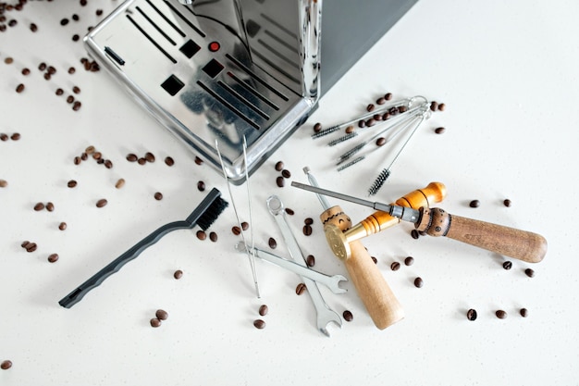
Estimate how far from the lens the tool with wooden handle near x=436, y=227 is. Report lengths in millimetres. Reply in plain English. That's 712 mm.
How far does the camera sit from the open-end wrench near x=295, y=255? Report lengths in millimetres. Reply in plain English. The open-end wrench near x=295, y=255 sits about 766 mm away.
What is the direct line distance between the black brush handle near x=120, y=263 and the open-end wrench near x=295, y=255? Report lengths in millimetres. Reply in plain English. Around 160 mm, point to point.
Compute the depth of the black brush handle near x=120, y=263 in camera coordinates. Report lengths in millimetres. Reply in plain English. It's roughly 754 mm from the lens.
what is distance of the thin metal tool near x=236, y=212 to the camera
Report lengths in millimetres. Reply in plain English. Roughly 759 mm from the viewpoint.
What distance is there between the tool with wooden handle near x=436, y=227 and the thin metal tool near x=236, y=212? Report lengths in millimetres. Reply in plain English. About 181 mm apart.
